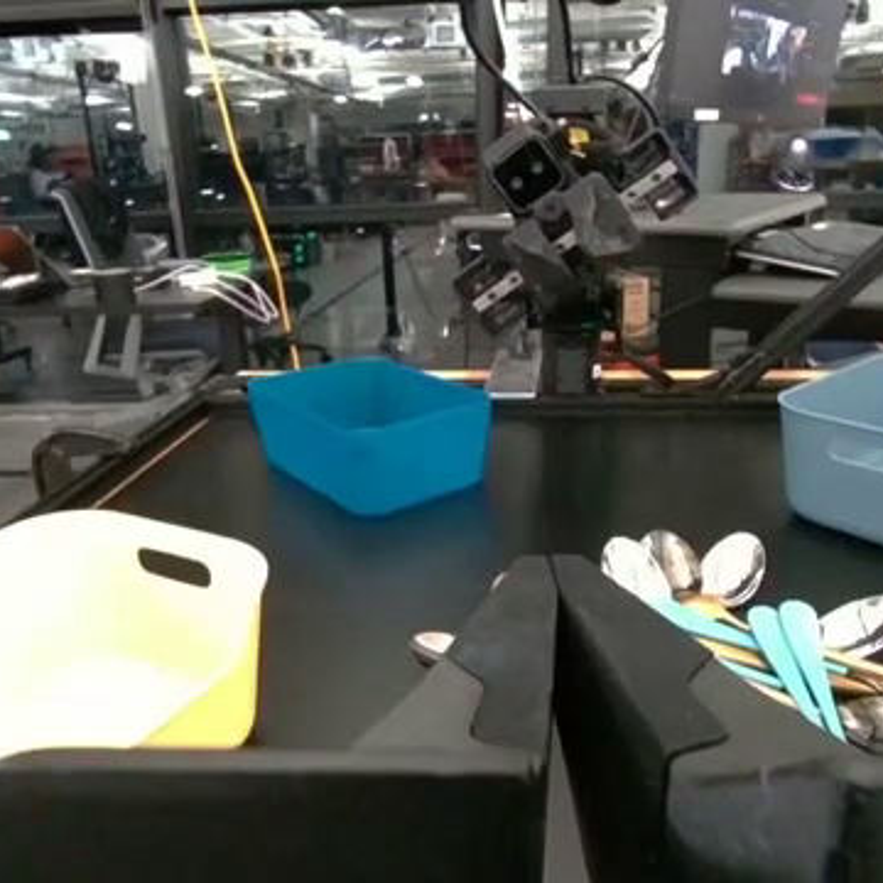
Measuring the light-blue handle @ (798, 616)'s sideways offset from the gripper along the camera's right-to-left axis, is it negative or positive? Answer: negative
Between saying the light-blue handle is on the photo's right and saying it is on the photo's left, which is the mistake, the second or the first? Answer: the second
